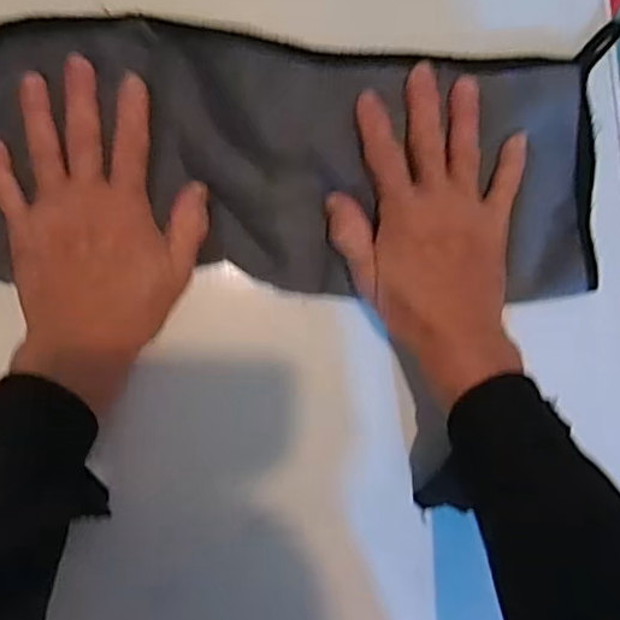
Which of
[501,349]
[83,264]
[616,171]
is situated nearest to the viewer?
[83,264]

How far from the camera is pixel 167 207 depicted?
1.188 feet

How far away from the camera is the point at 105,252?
0.335 m

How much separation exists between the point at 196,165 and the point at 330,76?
3.63 inches

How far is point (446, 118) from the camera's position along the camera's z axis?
1.279 ft

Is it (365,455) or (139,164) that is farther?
(365,455)

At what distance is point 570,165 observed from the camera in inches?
15.92

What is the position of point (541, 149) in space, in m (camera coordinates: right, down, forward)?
(0.135, -0.094, 0.401)

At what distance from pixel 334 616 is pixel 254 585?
0.162ft

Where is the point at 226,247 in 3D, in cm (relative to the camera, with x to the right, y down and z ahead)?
(-4.6, -3.5, 37.1)

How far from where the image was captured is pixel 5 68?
0.345 meters

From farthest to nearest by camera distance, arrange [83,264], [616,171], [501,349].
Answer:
[616,171] → [501,349] → [83,264]

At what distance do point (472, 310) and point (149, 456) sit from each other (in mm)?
193

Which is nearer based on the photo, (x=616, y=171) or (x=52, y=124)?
(x=52, y=124)

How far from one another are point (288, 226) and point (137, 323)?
0.096 metres

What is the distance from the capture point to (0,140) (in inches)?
13.84

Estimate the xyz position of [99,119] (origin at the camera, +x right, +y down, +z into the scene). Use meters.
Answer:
(-0.114, -0.104, 0.355)

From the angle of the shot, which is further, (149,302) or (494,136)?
(494,136)

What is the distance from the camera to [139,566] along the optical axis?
368 millimetres

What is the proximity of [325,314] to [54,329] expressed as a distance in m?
0.148

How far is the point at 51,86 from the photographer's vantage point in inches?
13.86

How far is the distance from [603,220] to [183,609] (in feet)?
1.095

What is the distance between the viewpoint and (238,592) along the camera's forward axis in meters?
0.384
